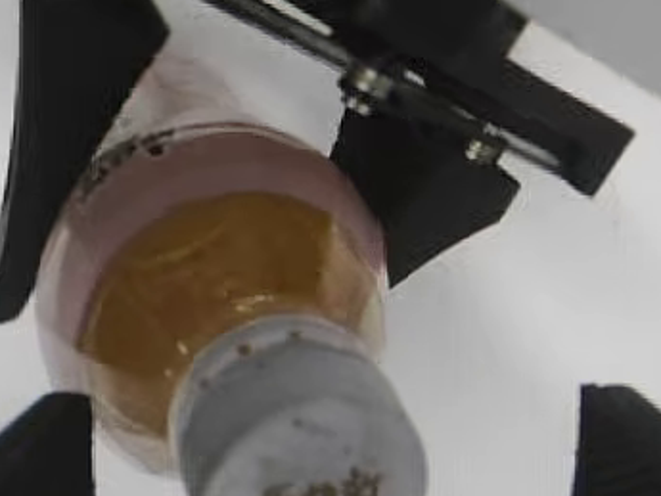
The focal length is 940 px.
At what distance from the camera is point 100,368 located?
0.137 meters

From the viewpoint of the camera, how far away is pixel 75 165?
0.157 meters

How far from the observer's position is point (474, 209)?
19.0 cm

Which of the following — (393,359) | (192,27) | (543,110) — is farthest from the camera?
(393,359)

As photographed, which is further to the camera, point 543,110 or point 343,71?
point 543,110

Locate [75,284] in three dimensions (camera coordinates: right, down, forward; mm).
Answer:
(-38, 6, 143)

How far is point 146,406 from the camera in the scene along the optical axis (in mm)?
132

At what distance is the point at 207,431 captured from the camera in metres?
0.105

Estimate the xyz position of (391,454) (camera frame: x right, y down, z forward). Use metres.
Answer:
(0.007, 0.024, 0.108)

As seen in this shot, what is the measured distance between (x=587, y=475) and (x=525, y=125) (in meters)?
0.096

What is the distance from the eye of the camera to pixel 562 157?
20.6 cm

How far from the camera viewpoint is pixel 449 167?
0.186m

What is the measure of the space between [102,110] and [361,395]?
73 mm

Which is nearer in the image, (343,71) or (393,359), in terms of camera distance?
(343,71)

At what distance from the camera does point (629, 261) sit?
1.244 feet

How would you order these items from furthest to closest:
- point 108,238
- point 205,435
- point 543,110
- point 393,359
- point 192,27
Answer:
point 393,359 → point 192,27 → point 543,110 → point 108,238 → point 205,435

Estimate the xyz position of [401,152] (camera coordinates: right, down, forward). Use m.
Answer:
(0.015, -0.020, 0.195)

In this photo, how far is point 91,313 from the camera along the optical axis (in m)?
0.138

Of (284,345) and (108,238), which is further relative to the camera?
(108,238)

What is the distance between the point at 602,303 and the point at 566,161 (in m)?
0.187

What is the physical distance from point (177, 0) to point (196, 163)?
6.98 inches

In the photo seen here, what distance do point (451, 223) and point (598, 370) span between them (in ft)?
0.727

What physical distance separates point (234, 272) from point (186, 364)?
1.5 cm
